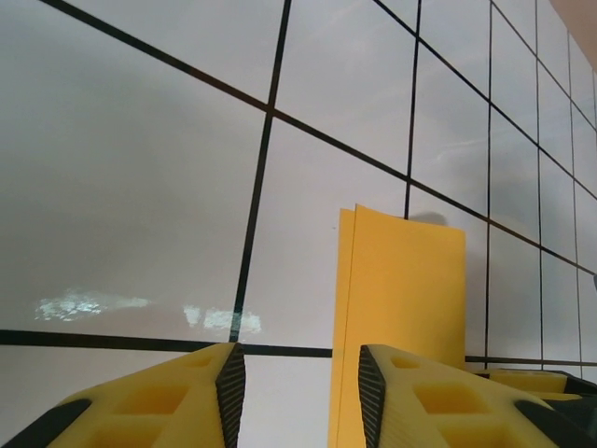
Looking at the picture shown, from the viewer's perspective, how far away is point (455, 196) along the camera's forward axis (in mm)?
250

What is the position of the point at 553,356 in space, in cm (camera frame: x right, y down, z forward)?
(23.1, 11.7, 32.8)

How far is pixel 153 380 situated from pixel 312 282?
0.10 m

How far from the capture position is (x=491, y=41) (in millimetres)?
312

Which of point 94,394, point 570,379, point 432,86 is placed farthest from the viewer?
point 432,86

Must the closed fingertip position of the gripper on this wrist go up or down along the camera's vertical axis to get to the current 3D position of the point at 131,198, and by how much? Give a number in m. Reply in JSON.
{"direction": "up", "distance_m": 0.043}

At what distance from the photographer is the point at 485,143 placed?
0.939 ft

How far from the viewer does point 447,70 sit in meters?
0.26

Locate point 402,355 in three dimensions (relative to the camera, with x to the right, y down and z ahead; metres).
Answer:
(0.024, 0.029, 0.082)

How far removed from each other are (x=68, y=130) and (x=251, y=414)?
0.12 meters

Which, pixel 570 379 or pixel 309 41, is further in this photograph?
pixel 570 379

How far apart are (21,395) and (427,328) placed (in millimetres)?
192

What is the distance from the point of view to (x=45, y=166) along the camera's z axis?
0.355ft

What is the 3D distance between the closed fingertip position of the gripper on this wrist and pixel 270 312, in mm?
59

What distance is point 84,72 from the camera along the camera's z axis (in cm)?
11.7

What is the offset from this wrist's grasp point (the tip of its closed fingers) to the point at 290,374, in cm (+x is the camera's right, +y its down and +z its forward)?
(-0.4, 2.8, 6.1)

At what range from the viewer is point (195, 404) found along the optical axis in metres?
0.06

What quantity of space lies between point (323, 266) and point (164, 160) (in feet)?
0.27

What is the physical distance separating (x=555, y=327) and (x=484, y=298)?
137mm

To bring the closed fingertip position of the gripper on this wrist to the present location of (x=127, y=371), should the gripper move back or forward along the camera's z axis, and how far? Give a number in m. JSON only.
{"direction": "forward", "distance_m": 0.023}

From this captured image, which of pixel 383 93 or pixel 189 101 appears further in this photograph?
pixel 383 93

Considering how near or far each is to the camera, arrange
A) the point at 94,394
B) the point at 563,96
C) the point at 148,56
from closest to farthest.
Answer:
1. the point at 94,394
2. the point at 148,56
3. the point at 563,96

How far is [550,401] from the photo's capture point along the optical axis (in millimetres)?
158

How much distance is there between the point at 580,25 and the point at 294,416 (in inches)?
23.48

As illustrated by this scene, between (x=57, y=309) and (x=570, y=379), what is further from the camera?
(x=570, y=379)

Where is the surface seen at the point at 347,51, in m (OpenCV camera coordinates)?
(0.027, -0.093, 0.197)

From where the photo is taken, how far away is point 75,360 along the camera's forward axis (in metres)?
0.11
